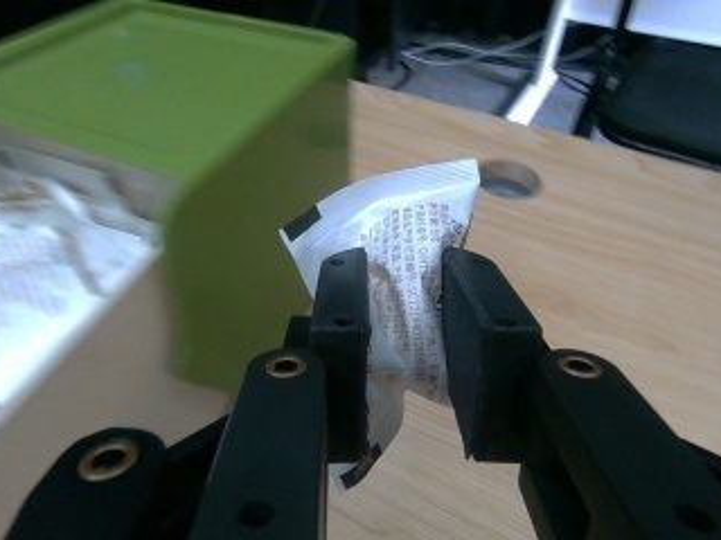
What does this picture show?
A black two-fingered gripper is working over a light wooden table, with a green and pale box on the left and some cables and a dark seat in the background.
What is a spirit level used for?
It is used to check whether a surface is perfectly horizontal or vertical.
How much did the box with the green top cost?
I can't tell its price from the photo.
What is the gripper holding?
A small white printed packet.
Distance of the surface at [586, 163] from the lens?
The camera sees the surface at [586, 163] at a depth of 380 mm.
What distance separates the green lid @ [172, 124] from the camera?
Along the camera's viewing axis, the green lid @ [172, 124] is 170 mm out.
